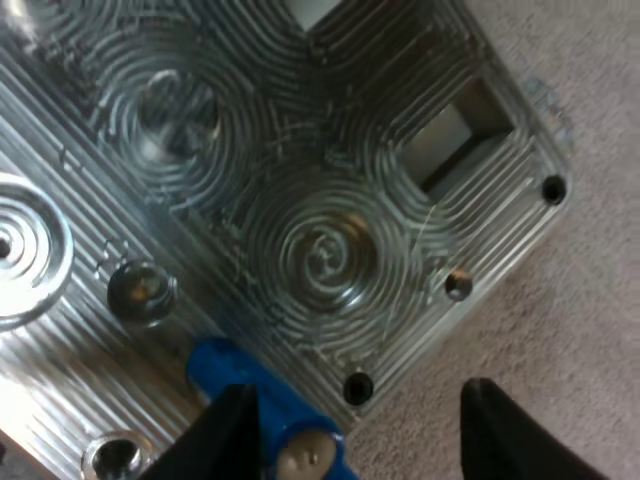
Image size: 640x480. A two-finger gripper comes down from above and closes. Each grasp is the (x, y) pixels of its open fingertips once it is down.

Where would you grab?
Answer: [[82, 116], [239, 131]]

